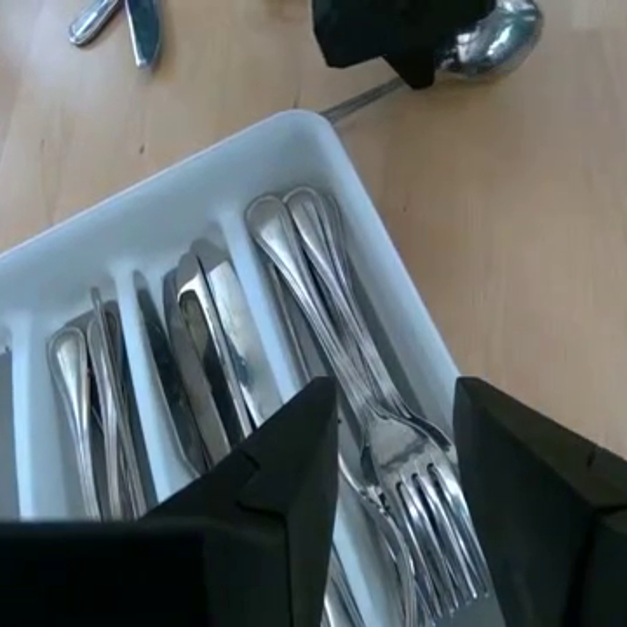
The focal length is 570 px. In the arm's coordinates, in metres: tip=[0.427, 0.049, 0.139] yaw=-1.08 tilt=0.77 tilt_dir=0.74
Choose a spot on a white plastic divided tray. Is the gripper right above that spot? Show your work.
White plastic divided tray: at (244, 161)
Going straight down, the gripper lands at: (446, 474)
Offset right in the image: about -0.079 m
Offset up in the image: about 0.136 m
Image right, in the arm's axes = (cos(yaw), sin(yaw)) = (cos(-1.08), sin(-1.08)) = (0.471, -0.882)
Image up, in the arm's axes = (-sin(yaw), cos(yaw)) = (0.882, 0.471)
Move = offset right * image right + offset up * image up = -0.079 * (0.471, -0.882) + 0.136 * (0.882, 0.471) = (0.083, 0.134) m
Target = tip + move = (0.427, 0.049) + (0.083, 0.134) = (0.510, 0.183) m
Length of the move = sqrt(0.083^2 + 0.134^2) = 0.158 m
Lined up (within 0.02 m)? 0.158 >= 0.02, so no
